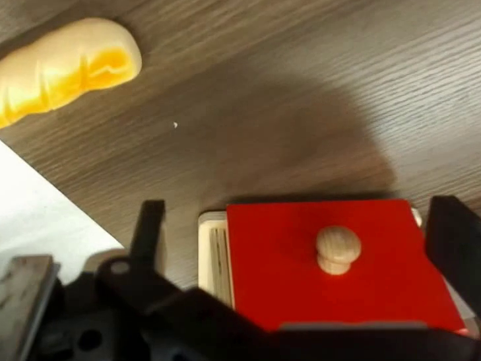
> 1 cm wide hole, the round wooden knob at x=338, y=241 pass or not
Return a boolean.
false
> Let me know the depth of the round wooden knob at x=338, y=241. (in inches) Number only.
10.6
